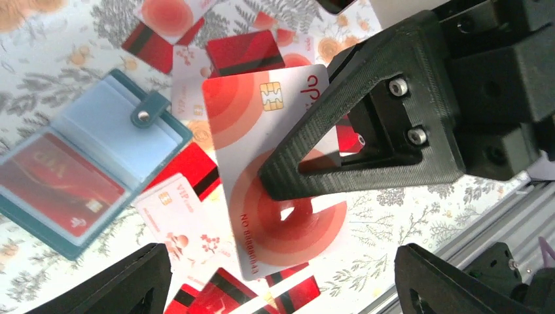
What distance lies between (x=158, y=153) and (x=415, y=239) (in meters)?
0.35

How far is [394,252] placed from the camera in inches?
14.79

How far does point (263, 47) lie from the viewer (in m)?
0.35

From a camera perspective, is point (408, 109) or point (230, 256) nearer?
point (408, 109)

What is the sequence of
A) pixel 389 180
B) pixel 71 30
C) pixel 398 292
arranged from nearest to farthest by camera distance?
pixel 398 292, pixel 389 180, pixel 71 30

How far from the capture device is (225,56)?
0.33 meters

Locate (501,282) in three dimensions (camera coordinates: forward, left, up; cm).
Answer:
(39.6, -31.5, -17.9)

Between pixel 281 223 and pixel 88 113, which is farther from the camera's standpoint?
pixel 88 113

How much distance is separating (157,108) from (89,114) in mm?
59

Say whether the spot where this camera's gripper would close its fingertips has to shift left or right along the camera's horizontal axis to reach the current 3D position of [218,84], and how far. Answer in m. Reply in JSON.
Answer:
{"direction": "left", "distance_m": 0.025}

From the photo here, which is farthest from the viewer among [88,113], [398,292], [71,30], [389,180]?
[71,30]

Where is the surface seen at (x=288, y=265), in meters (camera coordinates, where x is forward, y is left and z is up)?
(0.126, -0.004, -0.049)

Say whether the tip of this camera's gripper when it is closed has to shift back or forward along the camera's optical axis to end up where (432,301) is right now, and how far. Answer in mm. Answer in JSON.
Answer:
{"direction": "back", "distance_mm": 23}

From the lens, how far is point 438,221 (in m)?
0.41

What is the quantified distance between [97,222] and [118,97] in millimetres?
118

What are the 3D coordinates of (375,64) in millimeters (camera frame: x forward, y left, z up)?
(104, -35, 34)

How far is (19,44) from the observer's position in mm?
264

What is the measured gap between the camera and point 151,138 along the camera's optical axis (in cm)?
27.9

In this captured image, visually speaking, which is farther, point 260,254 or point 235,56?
point 235,56

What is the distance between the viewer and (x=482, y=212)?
0.45 metres

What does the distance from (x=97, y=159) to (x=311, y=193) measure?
0.23 m

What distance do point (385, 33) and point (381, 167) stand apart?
5.2 centimetres

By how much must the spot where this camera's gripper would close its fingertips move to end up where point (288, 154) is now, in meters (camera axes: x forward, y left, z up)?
(0.017, -0.002, 0.035)

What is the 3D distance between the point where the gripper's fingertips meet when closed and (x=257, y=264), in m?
0.03

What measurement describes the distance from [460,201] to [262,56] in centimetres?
36.9

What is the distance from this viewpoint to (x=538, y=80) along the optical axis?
0.09 m

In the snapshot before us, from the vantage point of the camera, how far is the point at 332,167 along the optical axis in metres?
0.12
